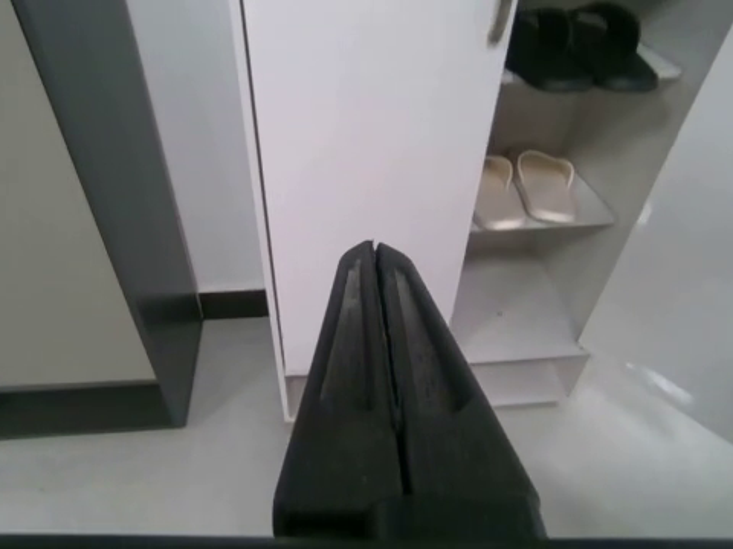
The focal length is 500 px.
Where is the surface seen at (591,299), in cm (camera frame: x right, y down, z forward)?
(32.8, 3.7, 74.8)

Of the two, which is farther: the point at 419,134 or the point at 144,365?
the point at 144,365

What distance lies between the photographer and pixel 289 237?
0.573m

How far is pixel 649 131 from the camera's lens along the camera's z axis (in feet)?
2.048

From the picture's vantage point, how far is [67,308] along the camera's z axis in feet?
1.951

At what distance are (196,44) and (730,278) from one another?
72.7 cm

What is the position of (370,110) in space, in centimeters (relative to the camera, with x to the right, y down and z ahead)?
(0.3, -16.1, 49.2)

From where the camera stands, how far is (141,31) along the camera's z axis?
2.130 ft

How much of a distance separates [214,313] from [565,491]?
2.201 ft

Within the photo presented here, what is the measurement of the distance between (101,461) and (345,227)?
535 mm

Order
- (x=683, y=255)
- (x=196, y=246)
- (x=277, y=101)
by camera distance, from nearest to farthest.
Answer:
1. (x=277, y=101)
2. (x=683, y=255)
3. (x=196, y=246)

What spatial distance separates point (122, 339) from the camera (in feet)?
2.095

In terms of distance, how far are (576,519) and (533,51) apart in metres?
0.636

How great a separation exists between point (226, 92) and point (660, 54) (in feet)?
1.825

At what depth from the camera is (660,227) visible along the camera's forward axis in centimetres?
62.6

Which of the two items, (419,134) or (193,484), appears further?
(193,484)

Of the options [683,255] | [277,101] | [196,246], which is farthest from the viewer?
[196,246]

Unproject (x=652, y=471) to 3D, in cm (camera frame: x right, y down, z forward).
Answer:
(44.4, 30.8, 79.4)

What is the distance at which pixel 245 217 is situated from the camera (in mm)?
842

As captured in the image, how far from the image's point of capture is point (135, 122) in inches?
25.18

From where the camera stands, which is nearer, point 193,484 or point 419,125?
point 419,125

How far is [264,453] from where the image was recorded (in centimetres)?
75.9

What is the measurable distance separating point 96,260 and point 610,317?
67.8 centimetres
